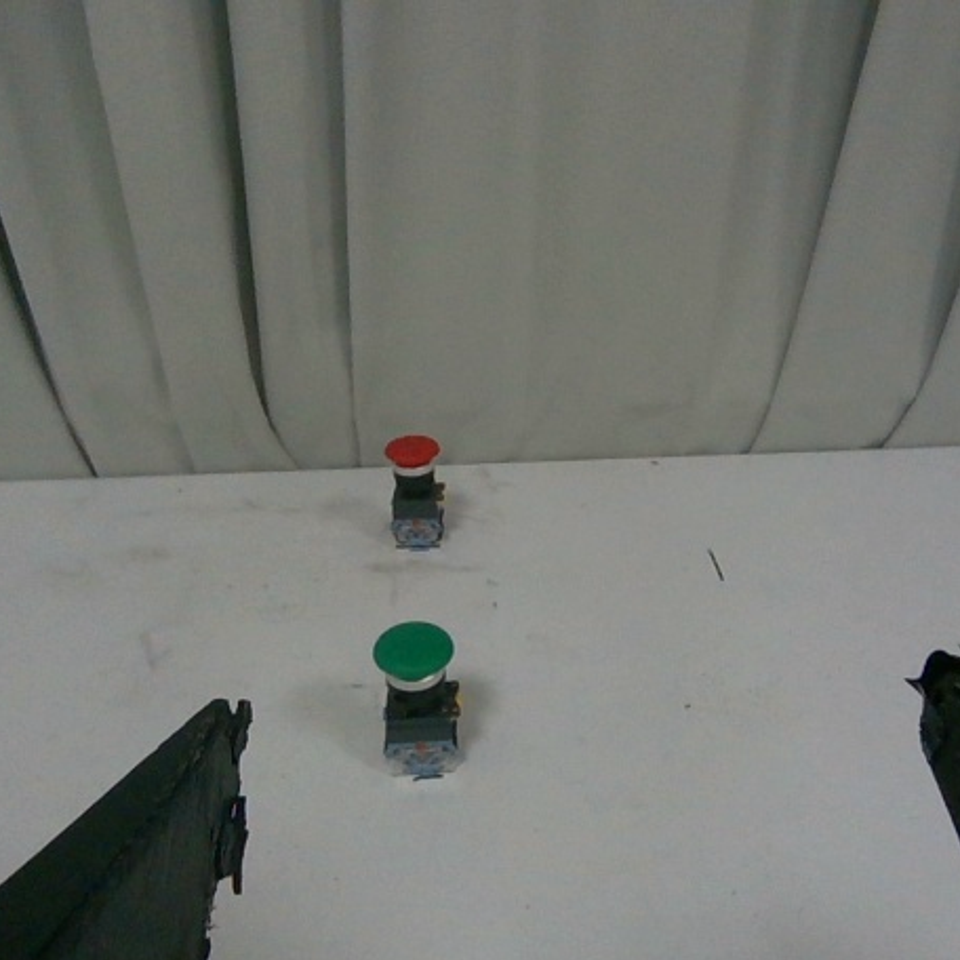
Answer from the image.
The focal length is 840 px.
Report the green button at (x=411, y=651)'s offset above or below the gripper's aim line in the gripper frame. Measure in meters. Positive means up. -0.190
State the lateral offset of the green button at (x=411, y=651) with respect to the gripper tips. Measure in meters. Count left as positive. +0.042
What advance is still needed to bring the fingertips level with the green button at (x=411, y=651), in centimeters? 24.1
